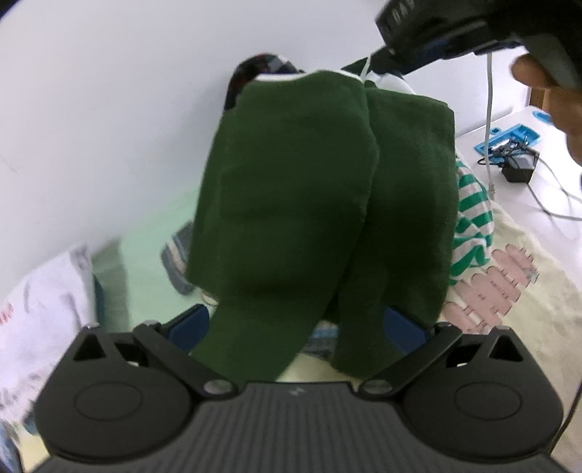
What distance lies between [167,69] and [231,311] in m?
0.283

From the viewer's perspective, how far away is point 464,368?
0.200 ft

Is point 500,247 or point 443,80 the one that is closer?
point 500,247

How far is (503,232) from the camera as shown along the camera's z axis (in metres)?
0.222

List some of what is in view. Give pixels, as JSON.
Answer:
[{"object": "bed", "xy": [538, 313]}]

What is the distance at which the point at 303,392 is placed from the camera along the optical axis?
0.058m

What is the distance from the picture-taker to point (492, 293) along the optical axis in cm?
19.0

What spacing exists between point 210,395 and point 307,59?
1.293 feet

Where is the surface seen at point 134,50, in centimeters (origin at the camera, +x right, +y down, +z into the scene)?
(-18.9, -21.9, 20.8)

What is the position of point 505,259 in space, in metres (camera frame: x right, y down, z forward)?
(0.196, 0.016, 0.205)

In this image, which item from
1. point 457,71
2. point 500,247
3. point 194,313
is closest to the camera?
point 194,313

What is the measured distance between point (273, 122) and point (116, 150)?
0.221 m

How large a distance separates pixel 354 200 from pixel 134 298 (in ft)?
0.889

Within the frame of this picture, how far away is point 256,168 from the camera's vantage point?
0.209m

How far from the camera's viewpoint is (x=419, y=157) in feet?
0.624

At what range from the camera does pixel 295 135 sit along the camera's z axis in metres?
0.204

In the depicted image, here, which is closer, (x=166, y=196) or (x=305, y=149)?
(x=305, y=149)

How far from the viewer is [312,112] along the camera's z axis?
0.206 metres
